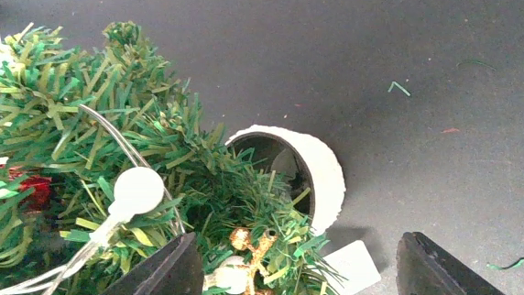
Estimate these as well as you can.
**Question:** how far left or right do the fingers have to go to be in line with the small white tag at (353,262)
**Answer:** 0.046 metres right to line up with the small white tag at (353,262).

**Question:** Up or down in my own frame, to aim at the small white tag at (353,262)?
**Answer:** It's down.

**Question:** Along the direction of approach, how far does the small white tag at (353,262) lie ahead of the tips?
**Answer:** I'd say 0.143 metres.

